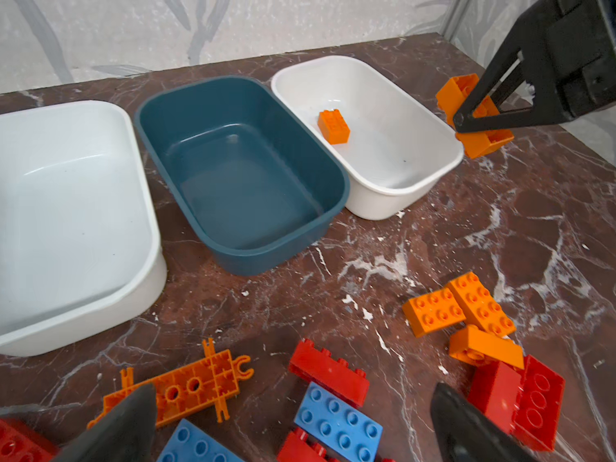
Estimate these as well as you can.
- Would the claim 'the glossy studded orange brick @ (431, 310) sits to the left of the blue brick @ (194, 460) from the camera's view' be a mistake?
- Yes.
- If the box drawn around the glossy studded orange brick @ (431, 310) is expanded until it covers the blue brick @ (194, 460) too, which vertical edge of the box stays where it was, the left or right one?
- Right.
